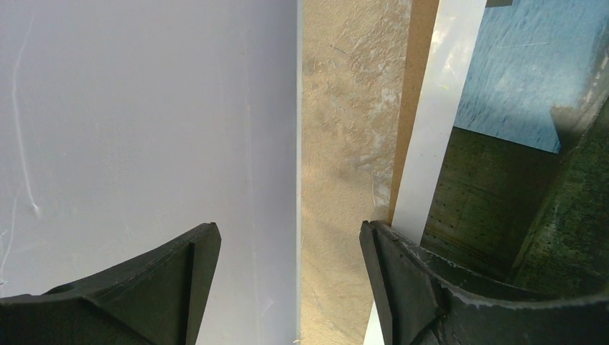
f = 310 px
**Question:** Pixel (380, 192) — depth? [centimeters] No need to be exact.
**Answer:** 14 centimeters

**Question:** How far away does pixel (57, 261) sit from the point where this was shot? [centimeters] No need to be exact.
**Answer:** 15 centimeters

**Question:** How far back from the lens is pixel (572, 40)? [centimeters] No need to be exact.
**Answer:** 8 centimeters

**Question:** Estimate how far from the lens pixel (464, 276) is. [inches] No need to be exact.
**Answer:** 3 inches

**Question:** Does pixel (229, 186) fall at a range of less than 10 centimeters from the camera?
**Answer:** no

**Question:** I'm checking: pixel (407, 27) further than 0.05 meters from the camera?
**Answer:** yes

